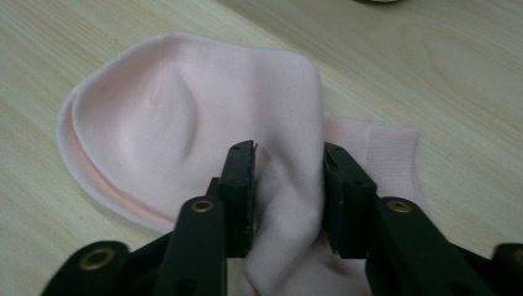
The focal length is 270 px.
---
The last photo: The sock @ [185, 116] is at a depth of 10.3 centimeters.
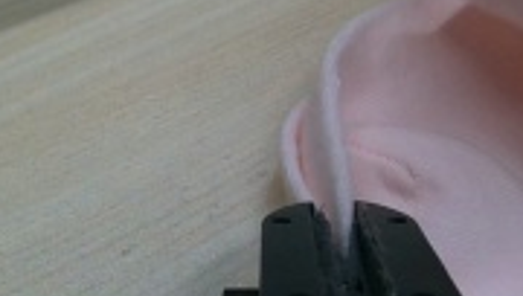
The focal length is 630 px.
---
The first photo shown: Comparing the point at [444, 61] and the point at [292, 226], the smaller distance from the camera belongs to the point at [292, 226].
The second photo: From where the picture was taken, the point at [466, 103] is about 13.5 centimeters away.
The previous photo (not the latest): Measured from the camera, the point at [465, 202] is 11.2 centimeters away.
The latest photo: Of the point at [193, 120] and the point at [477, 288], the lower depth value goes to the point at [477, 288].
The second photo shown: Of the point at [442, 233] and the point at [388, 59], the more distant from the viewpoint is the point at [388, 59].
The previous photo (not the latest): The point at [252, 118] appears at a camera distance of 10.3 centimeters.
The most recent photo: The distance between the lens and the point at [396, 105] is 13.2 centimeters.
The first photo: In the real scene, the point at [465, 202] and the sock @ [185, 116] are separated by 12.1 centimeters, point to point.
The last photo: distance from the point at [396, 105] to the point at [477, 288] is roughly 4.3 centimeters
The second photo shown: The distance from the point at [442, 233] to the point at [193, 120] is 5.6 centimeters.
